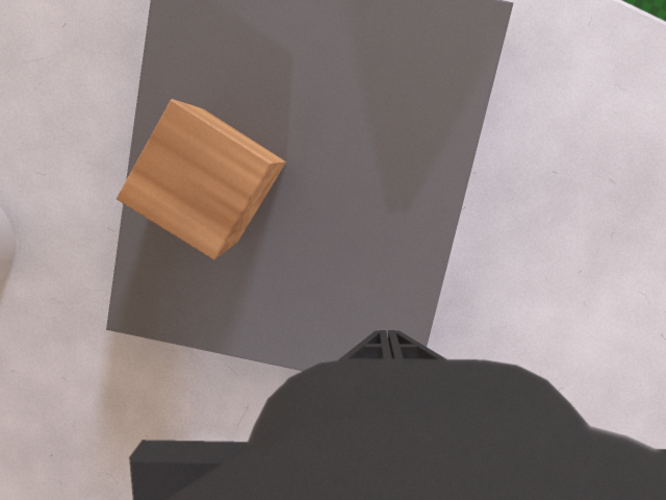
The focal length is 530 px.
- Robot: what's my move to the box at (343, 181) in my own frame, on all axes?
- left 1.4 centimetres / up 4.6 centimetres / forward 4.2 centimetres
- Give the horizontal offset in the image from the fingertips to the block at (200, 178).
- left 5.5 centimetres
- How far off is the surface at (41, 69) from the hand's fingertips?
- 17.3 centimetres
